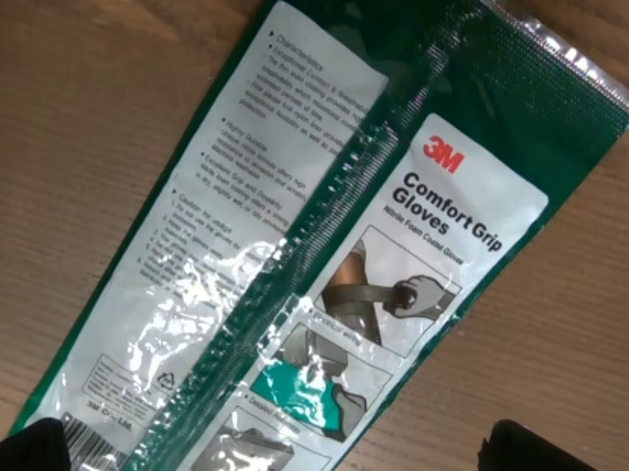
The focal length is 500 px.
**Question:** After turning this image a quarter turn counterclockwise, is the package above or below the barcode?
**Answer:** above

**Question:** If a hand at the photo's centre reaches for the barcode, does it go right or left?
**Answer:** left

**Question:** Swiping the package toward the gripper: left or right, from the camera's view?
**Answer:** left

